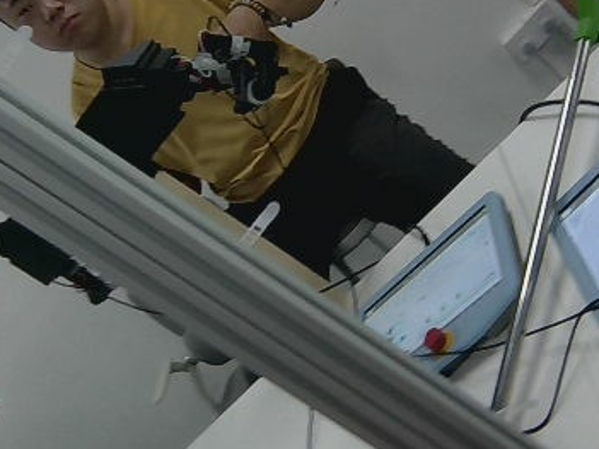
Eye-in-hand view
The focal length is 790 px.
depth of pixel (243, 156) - 1.60 metres
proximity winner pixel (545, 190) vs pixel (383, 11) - pixel (545, 190)
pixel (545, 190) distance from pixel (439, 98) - 1.60 metres
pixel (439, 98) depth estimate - 2.49 metres
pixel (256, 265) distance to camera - 0.50 metres
